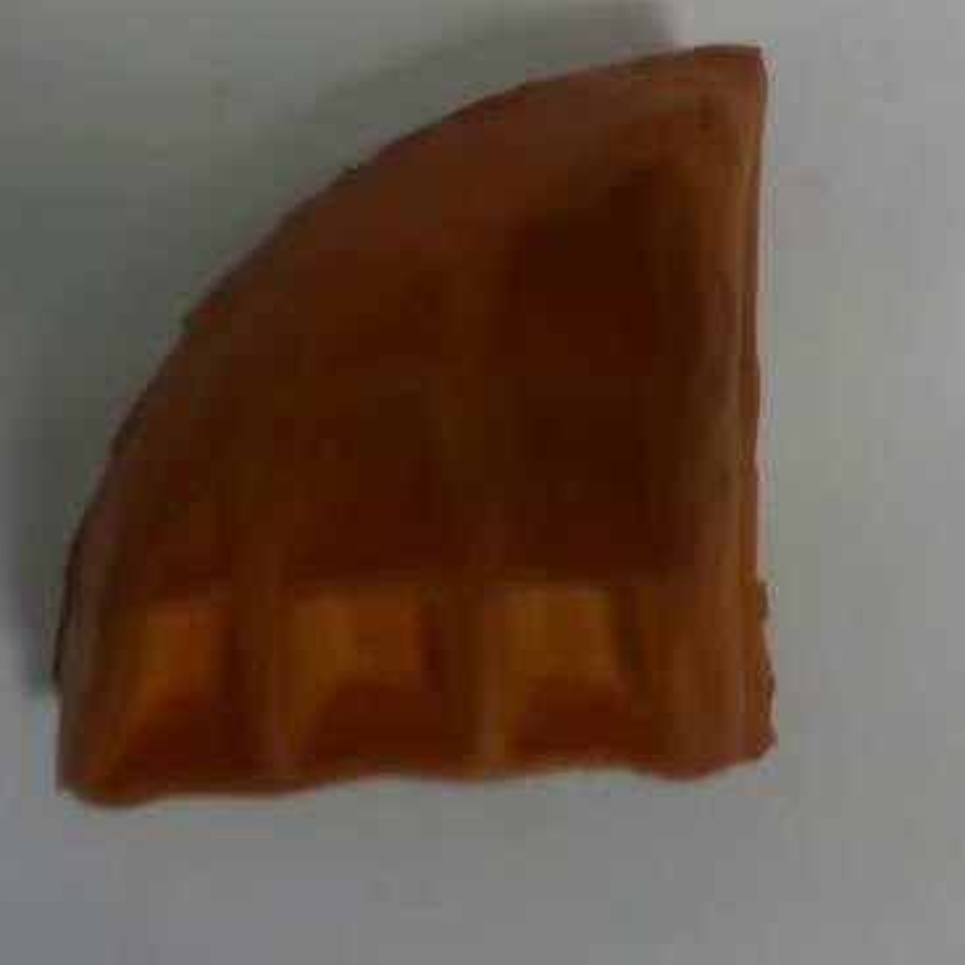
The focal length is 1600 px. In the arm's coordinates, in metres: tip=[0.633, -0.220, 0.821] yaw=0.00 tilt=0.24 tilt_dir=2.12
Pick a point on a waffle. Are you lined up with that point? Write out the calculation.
Waffle: at (443, 466)
Where the gripper would land: (512, 538)
Error right in the picture ≈ -0.007 m
Error up in the picture ≈ 0.007 m
Picture right, in the arm's axes = (cos(yaw), sin(yaw)) = (cos(0.00), sin(0.00)) = (1.000, 0.000)
Picture up, in the arm's axes = (-sin(yaw), cos(yaw)) = (0.000, 1.000)
Move = error right × picture right + error up × picture up = -0.007 × (1.000, 0.000) + 0.007 × (0.000, 1.000) = (-0.007, 0.007) m
New position = tip + move = (0.633, -0.220) + (-0.007, 0.007) = (0.626, -0.213) m
Length of the move = √((-0.007)² + 0.007²) = 0.010 m
Lined up (within 0.02 m)? 0.010 < 0.02, so yes
